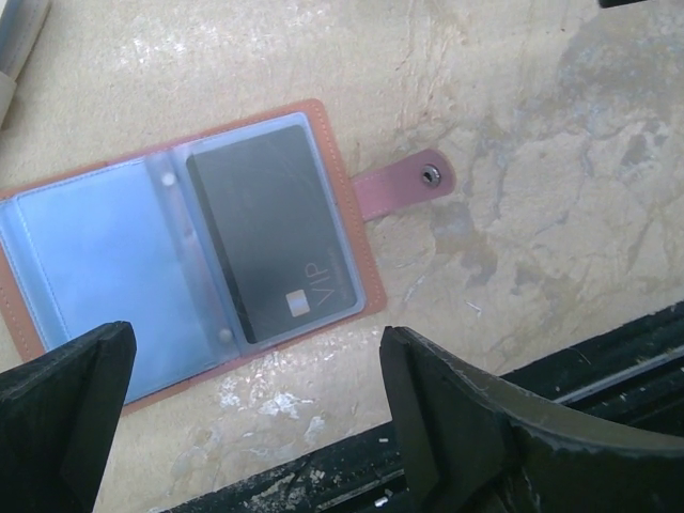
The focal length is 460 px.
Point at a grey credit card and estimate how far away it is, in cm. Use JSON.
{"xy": [278, 237], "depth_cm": 20.4}
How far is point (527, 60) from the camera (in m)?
0.244
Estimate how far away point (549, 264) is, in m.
0.253
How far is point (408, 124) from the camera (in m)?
0.230
